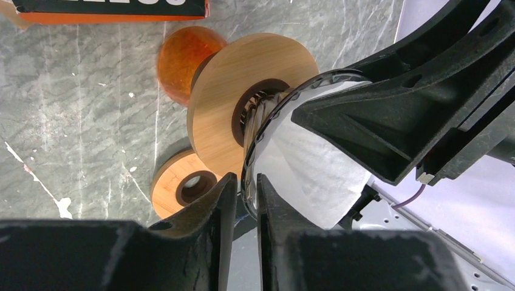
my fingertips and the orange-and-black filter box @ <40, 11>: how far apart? roughly 17.5 centimeters
